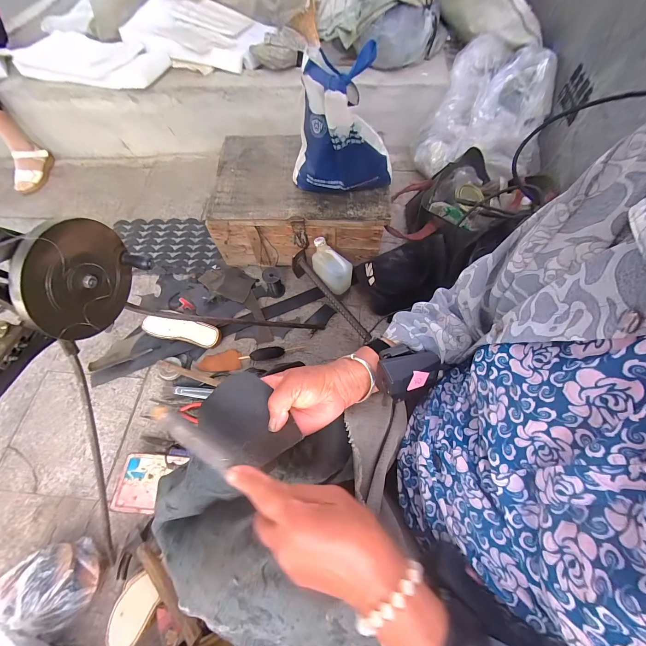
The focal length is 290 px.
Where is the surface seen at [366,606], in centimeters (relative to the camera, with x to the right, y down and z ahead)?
(3.1, 20.5, 20.9)

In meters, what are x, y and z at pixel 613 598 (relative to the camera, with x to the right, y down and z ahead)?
(0.156, 0.147, 0.154)

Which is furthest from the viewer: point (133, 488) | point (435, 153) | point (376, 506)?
point (435, 153)

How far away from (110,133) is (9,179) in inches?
17.42

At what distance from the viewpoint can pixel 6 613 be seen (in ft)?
1.752

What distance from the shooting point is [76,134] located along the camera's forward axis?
1084 millimetres

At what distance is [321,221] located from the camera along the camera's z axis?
734mm

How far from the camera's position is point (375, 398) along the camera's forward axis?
0.348m

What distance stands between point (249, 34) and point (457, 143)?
0.665m

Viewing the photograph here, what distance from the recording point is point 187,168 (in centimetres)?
104.5

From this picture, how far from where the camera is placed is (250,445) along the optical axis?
30.4 cm

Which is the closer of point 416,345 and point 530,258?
point 530,258

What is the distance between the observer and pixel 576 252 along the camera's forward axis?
0.669 feet

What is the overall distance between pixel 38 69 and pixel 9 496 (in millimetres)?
1322

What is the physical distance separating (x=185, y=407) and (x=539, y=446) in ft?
2.410

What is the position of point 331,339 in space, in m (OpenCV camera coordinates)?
(0.023, 0.048, 0.832)

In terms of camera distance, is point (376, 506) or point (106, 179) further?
point (106, 179)

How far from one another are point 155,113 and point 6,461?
1.121m

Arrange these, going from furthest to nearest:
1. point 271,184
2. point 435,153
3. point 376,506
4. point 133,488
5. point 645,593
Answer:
point 435,153
point 271,184
point 133,488
point 376,506
point 645,593

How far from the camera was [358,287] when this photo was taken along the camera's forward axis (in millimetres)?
868

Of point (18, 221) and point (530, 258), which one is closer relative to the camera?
point (530, 258)

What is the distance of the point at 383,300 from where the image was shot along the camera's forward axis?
80.8 cm

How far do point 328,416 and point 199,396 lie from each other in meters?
0.554
